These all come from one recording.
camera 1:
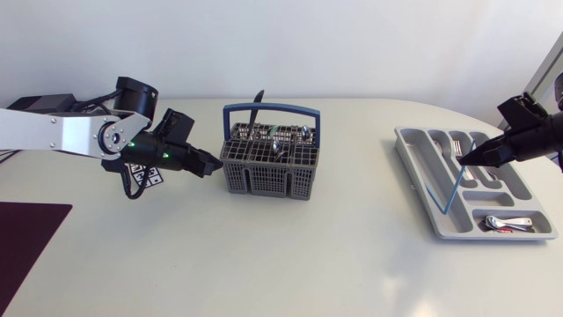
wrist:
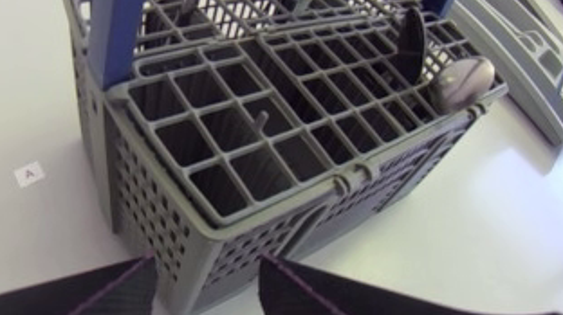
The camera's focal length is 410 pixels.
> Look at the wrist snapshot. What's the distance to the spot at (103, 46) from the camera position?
Approximately 119 mm.
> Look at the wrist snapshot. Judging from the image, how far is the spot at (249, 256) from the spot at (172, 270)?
Estimated: 34 mm.
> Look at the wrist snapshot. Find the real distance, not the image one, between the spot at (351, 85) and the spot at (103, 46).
Best guess: 103 mm.
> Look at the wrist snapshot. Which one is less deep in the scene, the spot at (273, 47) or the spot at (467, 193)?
The spot at (273, 47) is nearer the lens.
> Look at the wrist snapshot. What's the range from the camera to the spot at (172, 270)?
Depth: 166 mm.
